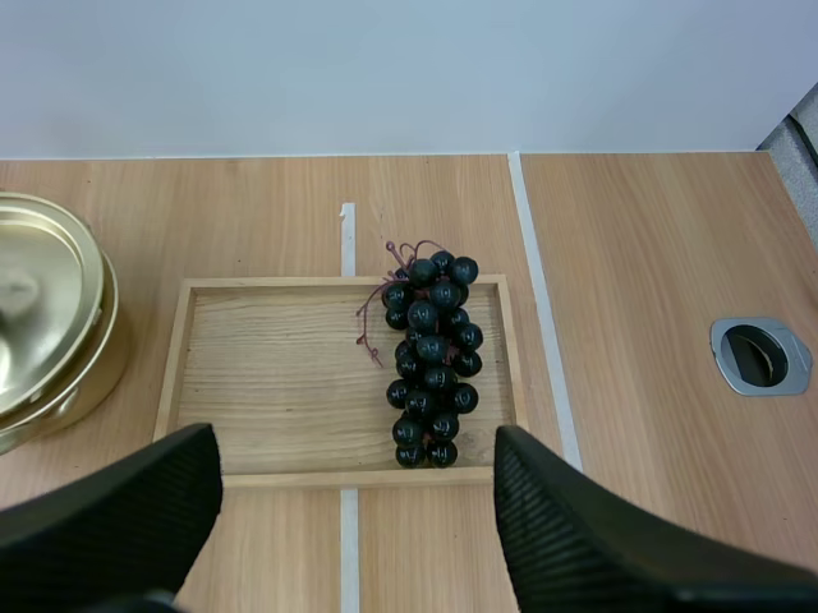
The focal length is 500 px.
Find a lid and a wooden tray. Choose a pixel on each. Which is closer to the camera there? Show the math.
Lid: at (53, 271), depth ≈ 33.8 cm
Wooden tray: at (269, 364), depth ≈ 37.9 cm
Compare the depths: 33.8 < 37.9
Closer: lid
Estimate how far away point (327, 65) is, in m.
0.394
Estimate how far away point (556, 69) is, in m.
0.410
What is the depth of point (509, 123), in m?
0.460
